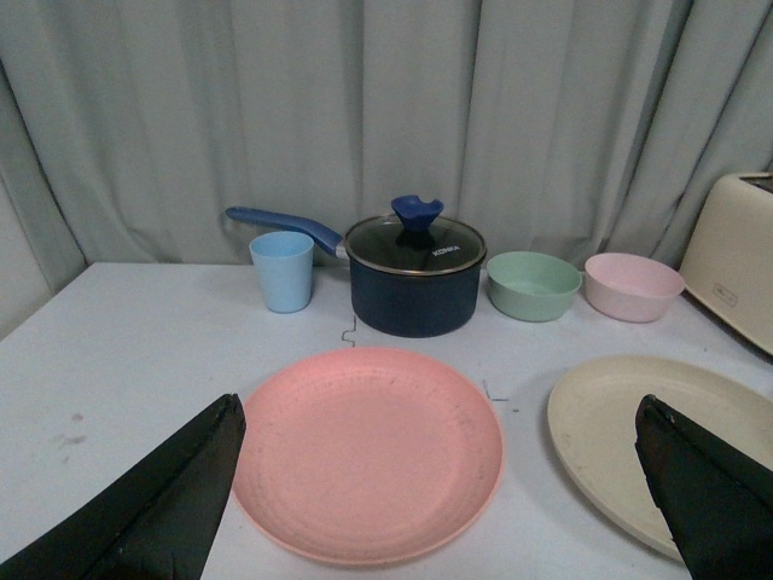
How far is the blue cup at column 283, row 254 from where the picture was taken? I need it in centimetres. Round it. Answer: 61 cm
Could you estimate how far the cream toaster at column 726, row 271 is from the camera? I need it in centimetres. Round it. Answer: 58 cm
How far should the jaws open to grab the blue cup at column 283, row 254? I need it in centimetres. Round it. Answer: 7 cm
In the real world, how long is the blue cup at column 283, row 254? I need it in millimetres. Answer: 101 mm
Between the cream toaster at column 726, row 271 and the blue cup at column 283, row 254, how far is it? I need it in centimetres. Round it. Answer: 55 cm
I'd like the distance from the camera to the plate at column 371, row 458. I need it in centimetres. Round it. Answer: 41 cm
